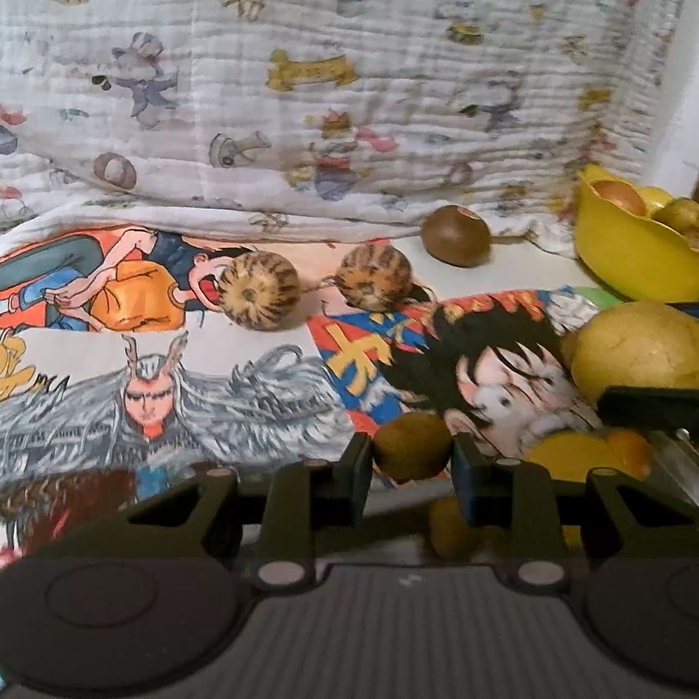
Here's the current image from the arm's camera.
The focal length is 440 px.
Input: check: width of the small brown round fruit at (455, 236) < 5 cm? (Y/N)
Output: N
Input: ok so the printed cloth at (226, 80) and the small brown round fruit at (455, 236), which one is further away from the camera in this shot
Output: the small brown round fruit
